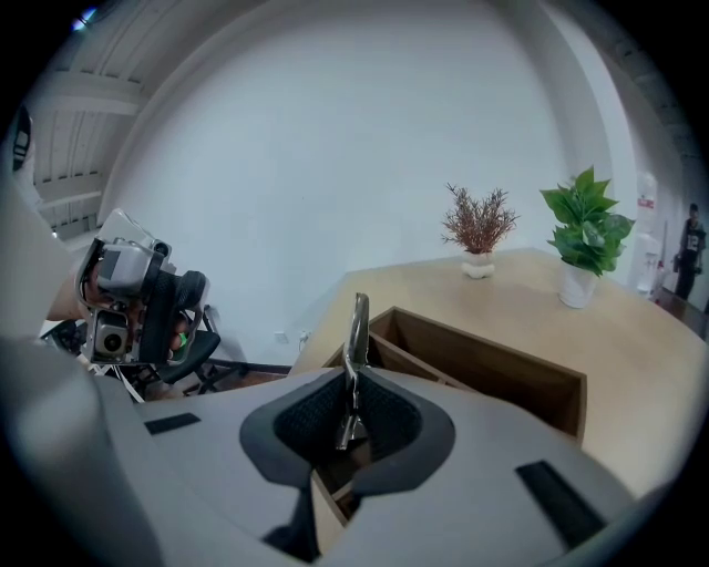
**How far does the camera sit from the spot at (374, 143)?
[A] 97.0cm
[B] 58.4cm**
B

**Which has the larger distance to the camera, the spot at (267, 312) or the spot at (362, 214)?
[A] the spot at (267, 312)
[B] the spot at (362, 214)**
A

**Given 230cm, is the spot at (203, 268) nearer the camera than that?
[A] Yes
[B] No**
A

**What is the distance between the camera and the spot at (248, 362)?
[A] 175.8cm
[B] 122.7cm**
B

